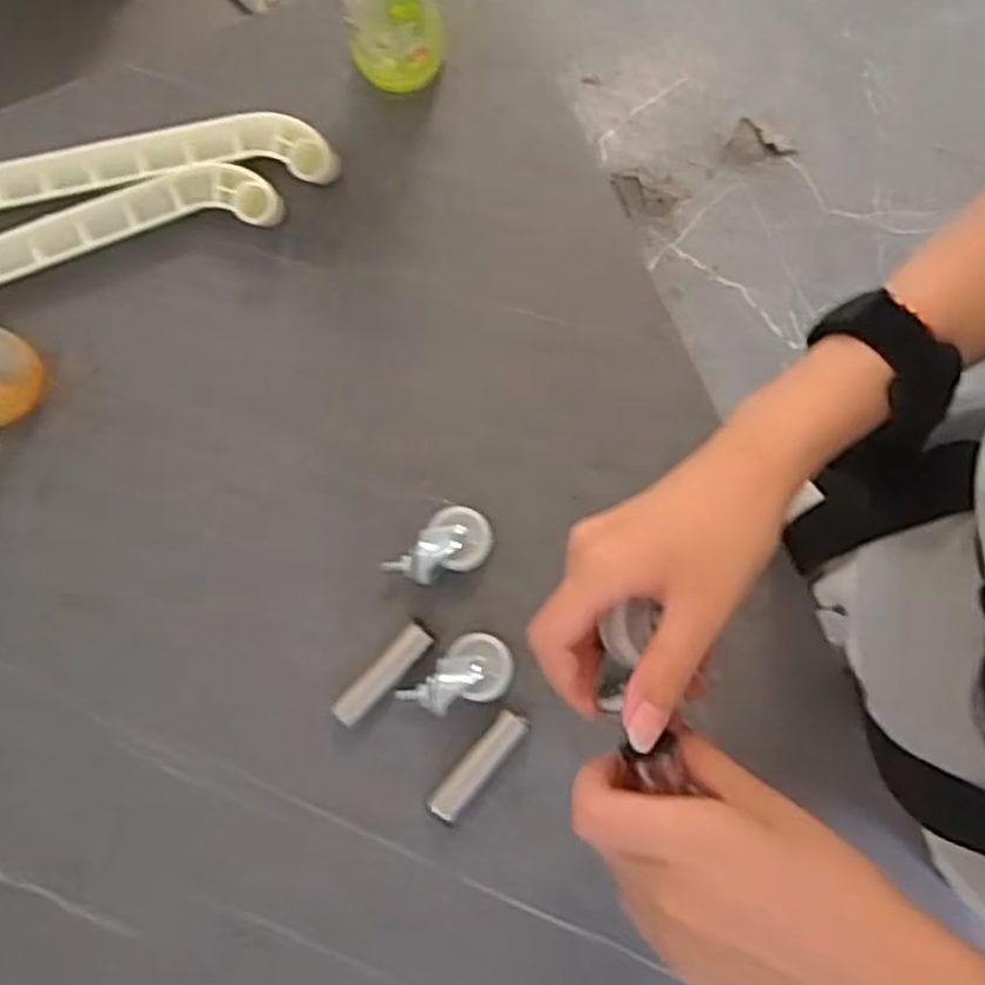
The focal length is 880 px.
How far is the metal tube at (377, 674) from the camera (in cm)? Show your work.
Opposite edges: (426, 630), (338, 722)
Physical span: about 7.9 cm
Apparent span = sqrt((426 - 338)^2 + (722 - 630)^2) = 127 px
Depth = focal length * physical span / apparent span = 880 * 7.9 / 127 = 54.7 cm
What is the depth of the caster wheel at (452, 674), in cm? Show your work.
Opposite edges: (428, 712), (505, 643)
Physical span: about 6.3 cm
Apparent span = sqrt((505 - 428)^2 + (712 - 643)^2) = 103 px
Depth = focal length * physical span / apparent span = 880 * 6.3 / 103 = 53.8 cm
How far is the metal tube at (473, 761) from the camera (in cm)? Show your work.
Opposite edges: (521, 715), (435, 818)
Physical span: about 8.1 cm
Apparent span = sqrt((521 - 435)^2 + (818 - 715)^2) = 134 px
Depth = focal length * physical span / apparent span = 880 * 8.1 / 134 = 53.2 cm
